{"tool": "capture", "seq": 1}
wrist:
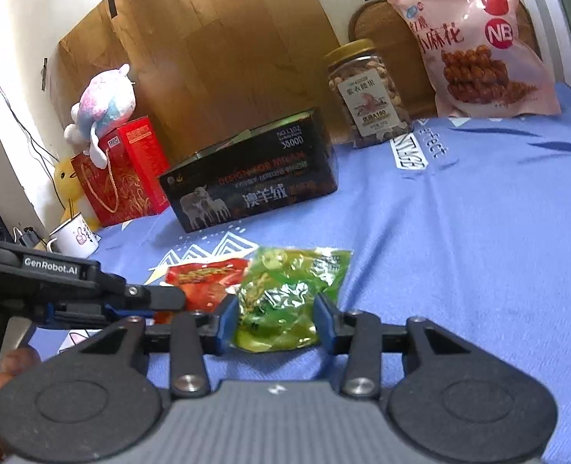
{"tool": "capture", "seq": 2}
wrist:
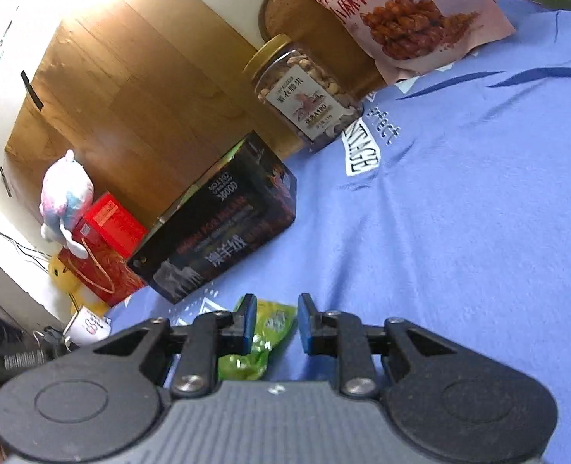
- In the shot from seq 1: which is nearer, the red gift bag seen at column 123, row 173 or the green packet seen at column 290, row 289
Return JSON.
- {"value": "green packet"}
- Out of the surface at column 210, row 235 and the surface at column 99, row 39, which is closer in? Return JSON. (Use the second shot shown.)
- {"value": "surface at column 210, row 235"}
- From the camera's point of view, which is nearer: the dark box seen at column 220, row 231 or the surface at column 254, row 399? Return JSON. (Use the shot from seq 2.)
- {"value": "surface at column 254, row 399"}
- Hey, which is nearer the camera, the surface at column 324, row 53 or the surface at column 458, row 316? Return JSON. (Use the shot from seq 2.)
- {"value": "surface at column 458, row 316"}
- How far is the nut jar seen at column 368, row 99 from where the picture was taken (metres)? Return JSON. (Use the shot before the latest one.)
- {"value_m": 0.365}
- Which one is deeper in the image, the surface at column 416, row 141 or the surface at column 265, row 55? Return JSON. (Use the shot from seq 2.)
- {"value": "surface at column 265, row 55"}
